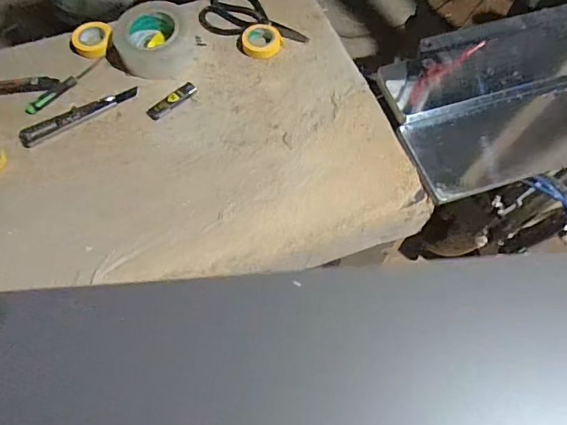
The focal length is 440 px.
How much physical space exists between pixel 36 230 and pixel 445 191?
564 mm

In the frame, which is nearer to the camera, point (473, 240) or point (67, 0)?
point (473, 240)

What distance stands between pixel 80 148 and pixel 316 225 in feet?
1.202

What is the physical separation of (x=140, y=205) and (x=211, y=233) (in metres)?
0.109

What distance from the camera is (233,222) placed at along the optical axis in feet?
1.993

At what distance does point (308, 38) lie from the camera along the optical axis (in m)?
0.751

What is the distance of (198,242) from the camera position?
0.591 m

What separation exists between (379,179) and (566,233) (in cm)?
40.0

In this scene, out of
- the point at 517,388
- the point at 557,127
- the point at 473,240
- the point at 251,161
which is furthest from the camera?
the point at 473,240

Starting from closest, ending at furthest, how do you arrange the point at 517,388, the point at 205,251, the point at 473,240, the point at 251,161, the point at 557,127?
the point at 205,251, the point at 251,161, the point at 517,388, the point at 557,127, the point at 473,240

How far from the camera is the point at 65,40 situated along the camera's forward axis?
728mm

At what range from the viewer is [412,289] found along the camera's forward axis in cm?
103.7

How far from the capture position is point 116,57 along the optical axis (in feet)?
2.390

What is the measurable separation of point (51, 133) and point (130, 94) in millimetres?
133

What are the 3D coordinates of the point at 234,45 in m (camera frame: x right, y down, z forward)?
(-0.083, -0.282, 0.746)

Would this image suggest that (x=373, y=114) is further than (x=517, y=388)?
No

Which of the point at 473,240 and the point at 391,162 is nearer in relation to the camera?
the point at 391,162

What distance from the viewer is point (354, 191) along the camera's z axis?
0.629 metres

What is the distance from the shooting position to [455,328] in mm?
1046

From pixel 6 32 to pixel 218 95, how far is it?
7.265ft

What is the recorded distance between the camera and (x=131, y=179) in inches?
24.70

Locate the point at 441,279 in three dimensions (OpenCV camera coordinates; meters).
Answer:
(0.355, 0.151, 1.011)

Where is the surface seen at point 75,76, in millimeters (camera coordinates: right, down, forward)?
(-339, -221, 711)
